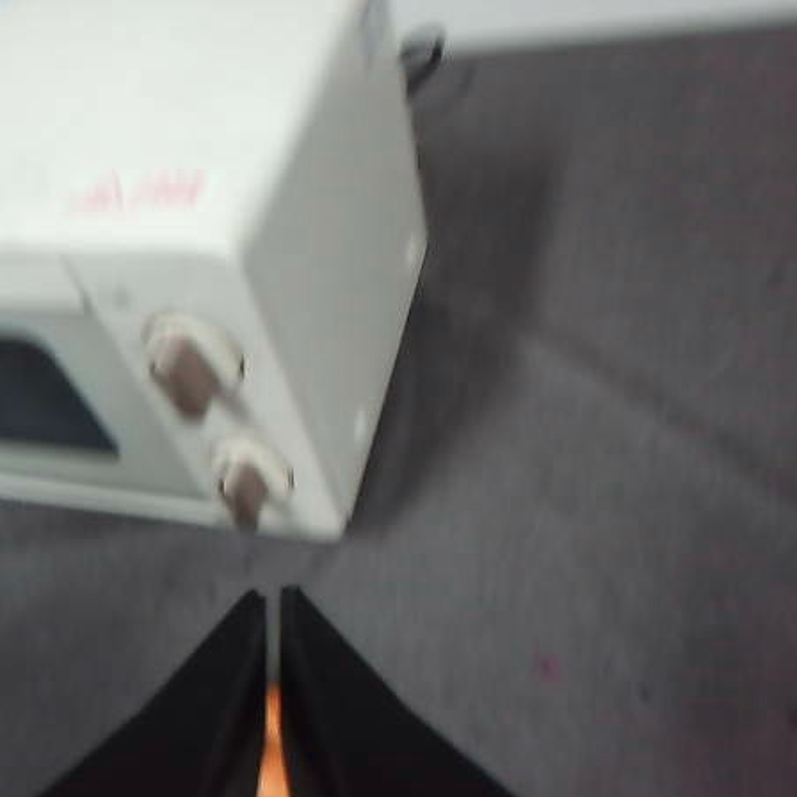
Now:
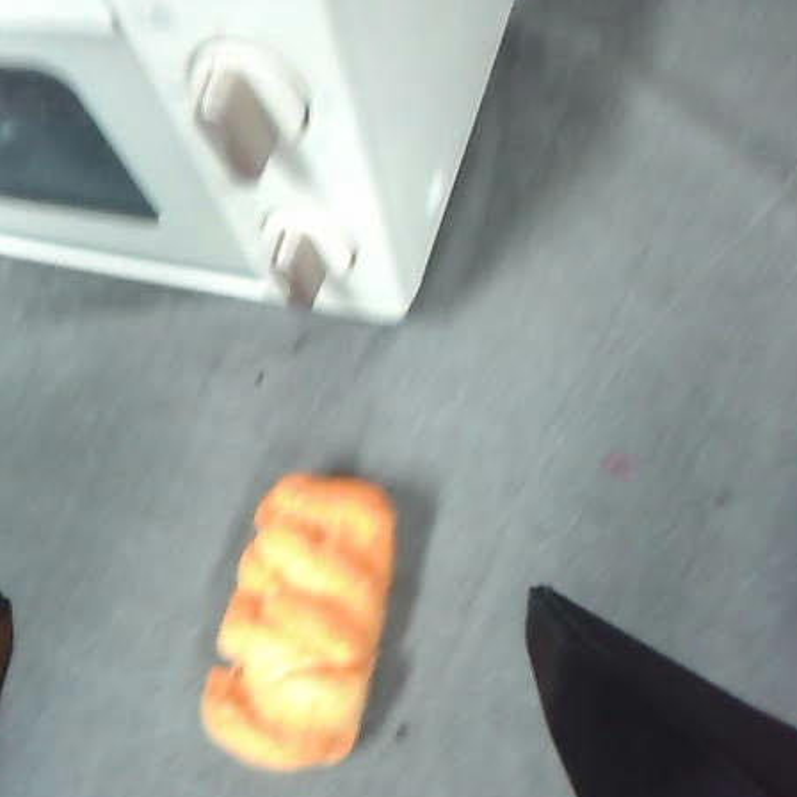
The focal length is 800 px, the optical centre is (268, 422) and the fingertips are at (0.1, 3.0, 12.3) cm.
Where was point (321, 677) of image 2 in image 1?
out of view
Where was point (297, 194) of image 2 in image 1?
[238, 430]
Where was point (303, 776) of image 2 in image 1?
out of view
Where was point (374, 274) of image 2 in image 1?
[309, 494]
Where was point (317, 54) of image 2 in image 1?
[247, 322]
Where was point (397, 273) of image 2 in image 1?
[330, 493]
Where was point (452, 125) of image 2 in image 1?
[371, 376]
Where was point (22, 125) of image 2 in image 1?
[0, 382]
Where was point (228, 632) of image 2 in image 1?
out of view
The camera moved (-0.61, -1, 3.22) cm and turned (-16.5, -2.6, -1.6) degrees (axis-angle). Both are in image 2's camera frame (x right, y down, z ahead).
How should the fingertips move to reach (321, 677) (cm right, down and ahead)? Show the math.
In image 1: out of view, so can't triangulate
Depth: about 28.3 cm
Right of the camera = (x - centre x) * depth / focal length = (321 - 268) * 28.3 / 800 = 1.9 cm
Down from the camera = (y - centre y) * depth / focal length = (677 - 422) * 28.3 / 800 = 9.0 cm
From the fingertips = (right, down, depth) - fingertips = (1.9, 9.0, 28.3) - (0.1, 3.0, 12.3) = (1.8, 6.0, 16.0) cm
Is that point where the fingertips would close? no
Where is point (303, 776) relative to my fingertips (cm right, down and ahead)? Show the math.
In image 1: out of view, so can't triangulate
Depth: about 30.3 cm
Right of the camera = (x - centre x) * depth / focal length = (303 - 268) * 30.3 / 800 = 1.3 cm
Down from the camera = (y - centre y) * depth / focal length = (776 - 422) * 30.3 / 800 = 13.4 cm
From the fingertips = (right, down, depth) - fingertips = (1.3, 13.4, 30.3) - (0.1, 3.0, 12.3) = (1.2, 10.4, 18.0) cm
Is that point where the fingertips would close? no
